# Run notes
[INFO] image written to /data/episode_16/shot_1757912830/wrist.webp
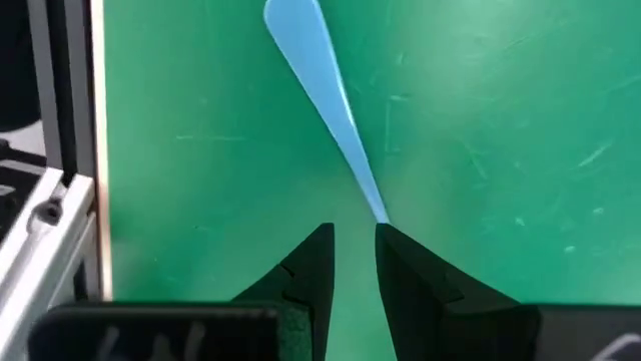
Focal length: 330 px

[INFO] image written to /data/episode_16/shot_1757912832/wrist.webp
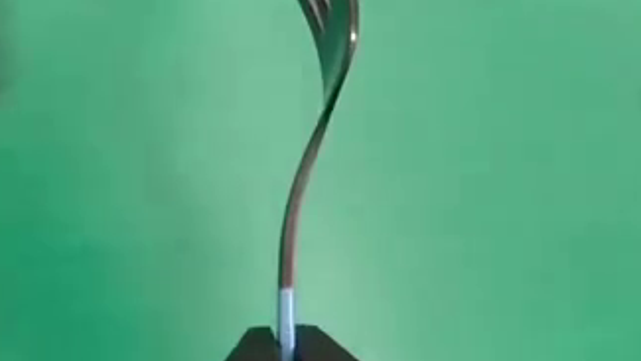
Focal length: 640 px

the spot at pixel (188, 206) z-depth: 21 cm
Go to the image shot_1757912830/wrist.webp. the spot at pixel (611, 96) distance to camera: 11 cm
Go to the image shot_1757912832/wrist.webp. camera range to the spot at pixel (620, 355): 22 cm
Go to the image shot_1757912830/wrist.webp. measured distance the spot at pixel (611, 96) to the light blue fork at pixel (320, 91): 10 cm
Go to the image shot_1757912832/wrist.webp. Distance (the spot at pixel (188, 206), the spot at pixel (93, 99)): 5 cm
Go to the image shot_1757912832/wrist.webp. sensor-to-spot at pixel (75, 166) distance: 21 cm
